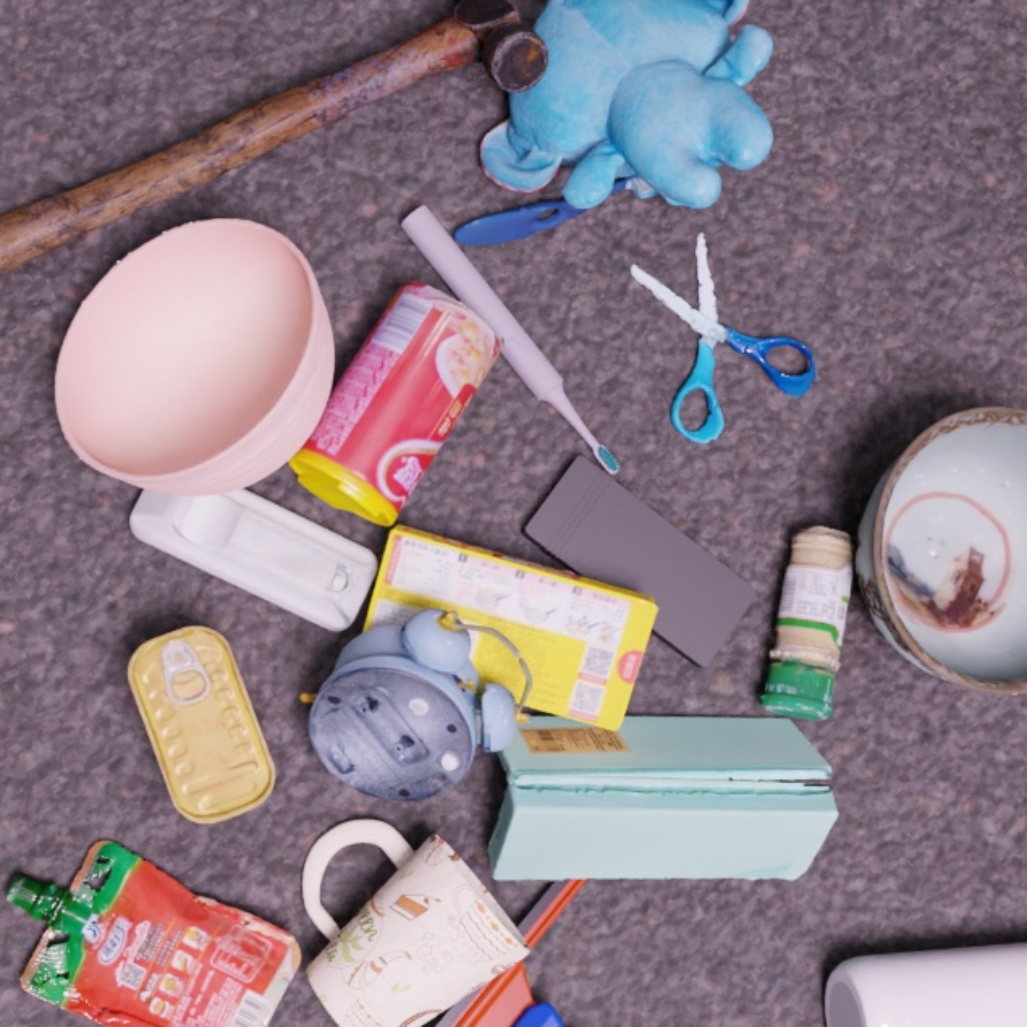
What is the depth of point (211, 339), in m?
0.741
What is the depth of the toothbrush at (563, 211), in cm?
86.7
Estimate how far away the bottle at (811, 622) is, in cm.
86.5
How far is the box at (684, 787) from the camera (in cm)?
83.3
